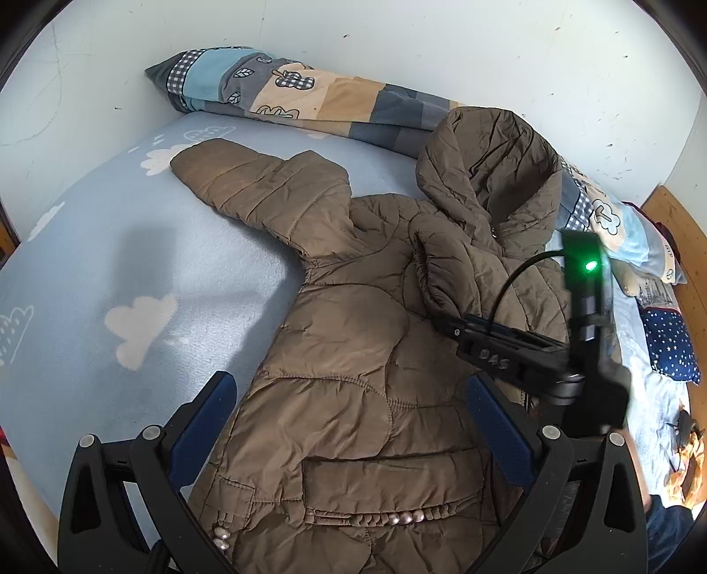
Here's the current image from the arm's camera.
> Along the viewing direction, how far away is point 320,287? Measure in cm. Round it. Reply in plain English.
The estimated depth of point 320,287 from the camera is 26 cm.
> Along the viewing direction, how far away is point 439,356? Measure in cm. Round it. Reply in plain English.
The estimated depth of point 439,356 from the camera is 23 cm.
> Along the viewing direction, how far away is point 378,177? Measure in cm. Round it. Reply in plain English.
The estimated depth of point 378,177 from the camera is 49 cm.
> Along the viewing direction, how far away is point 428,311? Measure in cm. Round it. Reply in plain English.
The estimated depth of point 428,311 from the camera is 26 cm.
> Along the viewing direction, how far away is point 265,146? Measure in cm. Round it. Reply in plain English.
The estimated depth of point 265,146 from the camera is 49 cm.
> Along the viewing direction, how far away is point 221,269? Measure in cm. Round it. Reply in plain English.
The estimated depth of point 221,269 from the camera is 29 cm.
